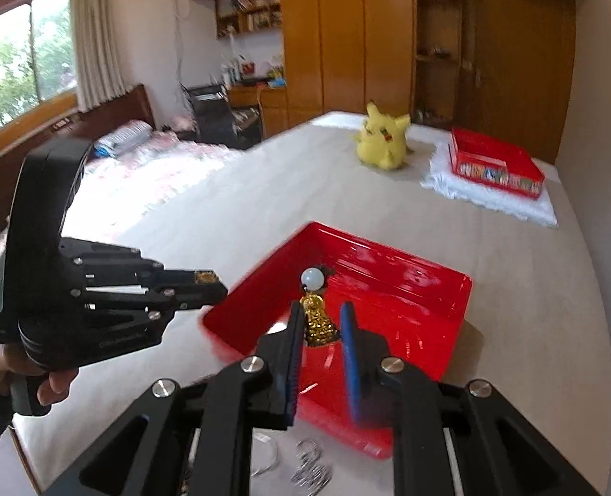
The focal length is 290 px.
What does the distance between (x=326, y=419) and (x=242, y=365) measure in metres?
0.187

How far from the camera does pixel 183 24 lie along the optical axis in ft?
7.158

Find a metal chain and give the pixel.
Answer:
[307,473]

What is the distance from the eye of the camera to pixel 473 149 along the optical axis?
2.218 feet

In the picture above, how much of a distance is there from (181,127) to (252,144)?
0.773 metres

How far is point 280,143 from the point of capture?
891 mm

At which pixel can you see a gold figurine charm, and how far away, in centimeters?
(319, 325), 11.3 centimeters

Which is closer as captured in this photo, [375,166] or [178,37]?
[375,166]

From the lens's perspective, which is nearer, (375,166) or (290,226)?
(290,226)

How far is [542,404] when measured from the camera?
22.3cm

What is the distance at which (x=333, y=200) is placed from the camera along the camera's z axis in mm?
596

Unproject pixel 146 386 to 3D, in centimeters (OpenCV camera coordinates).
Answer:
(-20.5, 17.6, 29.6)

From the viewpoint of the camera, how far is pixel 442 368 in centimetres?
23.4

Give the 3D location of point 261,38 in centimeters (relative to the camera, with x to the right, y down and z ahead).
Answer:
(-53.0, -234.2, 258.8)

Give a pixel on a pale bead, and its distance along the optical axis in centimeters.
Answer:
[313,279], 13.3 centimeters

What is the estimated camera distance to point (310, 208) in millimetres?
575

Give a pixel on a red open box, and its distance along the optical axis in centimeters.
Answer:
(457,290), 33.0 centimeters

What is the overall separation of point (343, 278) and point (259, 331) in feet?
0.486

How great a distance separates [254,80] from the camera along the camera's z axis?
8.908 ft

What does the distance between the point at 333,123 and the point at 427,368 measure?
0.979m
